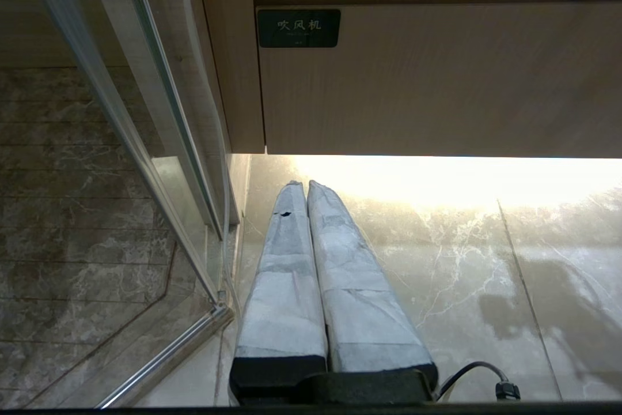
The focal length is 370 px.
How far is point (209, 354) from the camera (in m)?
0.628
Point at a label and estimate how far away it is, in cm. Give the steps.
Location: (298, 27)
Edge pixels: (257, 29), (339, 28)
Size in pixels = √((339 − 257)² + (29 − 28)²) = 82 px
True size ≈ 9.4 cm
Depth = focal length × true size ÷ size in pixels = 370 × 9.4 ÷ 82 = 42.4 cm
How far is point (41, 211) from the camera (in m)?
0.762
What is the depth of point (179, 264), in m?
0.698
